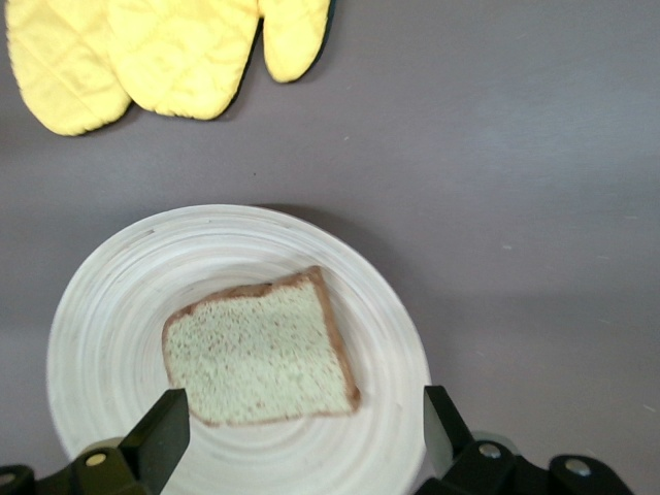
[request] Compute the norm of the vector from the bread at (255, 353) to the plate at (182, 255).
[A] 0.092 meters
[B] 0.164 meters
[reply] [A] 0.092 meters
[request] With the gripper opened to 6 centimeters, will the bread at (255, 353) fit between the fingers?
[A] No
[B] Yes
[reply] [A] No
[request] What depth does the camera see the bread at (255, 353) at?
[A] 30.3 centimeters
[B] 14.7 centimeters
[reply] [A] 30.3 centimeters
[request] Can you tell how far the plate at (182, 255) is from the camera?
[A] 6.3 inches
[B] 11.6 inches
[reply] [B] 11.6 inches
